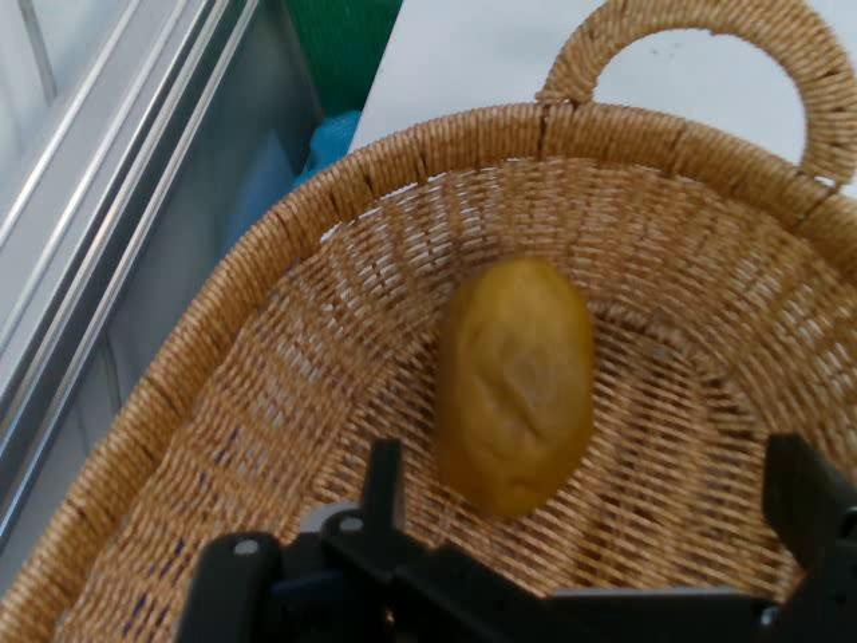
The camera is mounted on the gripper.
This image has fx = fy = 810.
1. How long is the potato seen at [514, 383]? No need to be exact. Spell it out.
Four inches
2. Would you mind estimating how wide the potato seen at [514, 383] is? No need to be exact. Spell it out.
Two inches
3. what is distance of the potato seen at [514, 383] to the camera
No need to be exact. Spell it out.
Ten inches
